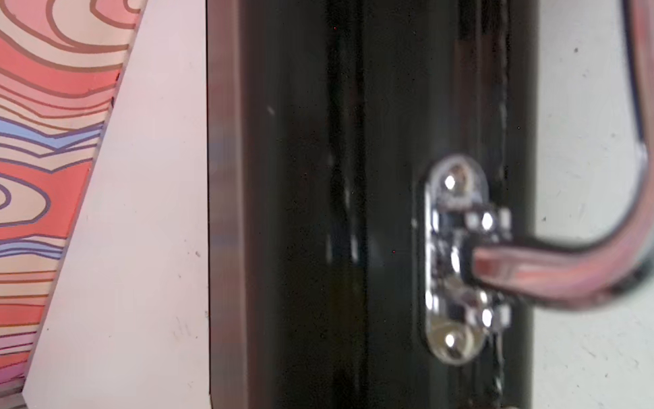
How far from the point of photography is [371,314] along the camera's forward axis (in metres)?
0.079

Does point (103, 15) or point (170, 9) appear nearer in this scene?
point (170, 9)

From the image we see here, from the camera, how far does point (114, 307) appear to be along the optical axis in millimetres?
433

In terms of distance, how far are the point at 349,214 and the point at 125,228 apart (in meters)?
0.388

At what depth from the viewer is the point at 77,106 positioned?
455 millimetres

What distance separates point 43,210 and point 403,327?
0.513m

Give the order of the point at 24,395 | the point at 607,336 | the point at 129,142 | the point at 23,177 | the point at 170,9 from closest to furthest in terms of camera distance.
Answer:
the point at 607,336
the point at 170,9
the point at 129,142
the point at 23,177
the point at 24,395

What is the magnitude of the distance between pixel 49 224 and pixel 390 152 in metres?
0.525

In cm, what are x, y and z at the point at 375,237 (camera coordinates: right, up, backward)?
(0.9, -0.6, -7.9)

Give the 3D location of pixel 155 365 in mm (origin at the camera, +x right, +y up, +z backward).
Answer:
(-143, -129, -394)

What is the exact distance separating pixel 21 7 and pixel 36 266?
0.860ft

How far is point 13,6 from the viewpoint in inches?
15.24

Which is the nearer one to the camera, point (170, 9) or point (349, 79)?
point (349, 79)

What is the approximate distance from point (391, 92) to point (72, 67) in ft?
1.431

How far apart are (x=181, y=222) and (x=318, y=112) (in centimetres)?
31.6

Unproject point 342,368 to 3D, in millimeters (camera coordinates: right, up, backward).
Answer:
(3, -27, -78)

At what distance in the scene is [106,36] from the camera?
0.436 meters

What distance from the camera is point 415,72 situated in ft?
0.264

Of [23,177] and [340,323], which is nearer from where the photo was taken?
[340,323]

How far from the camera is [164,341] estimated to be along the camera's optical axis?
38.7 centimetres

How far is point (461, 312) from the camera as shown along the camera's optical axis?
0.080 meters

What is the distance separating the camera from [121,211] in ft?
1.397

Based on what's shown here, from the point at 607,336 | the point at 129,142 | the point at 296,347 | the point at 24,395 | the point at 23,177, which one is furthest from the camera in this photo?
the point at 24,395
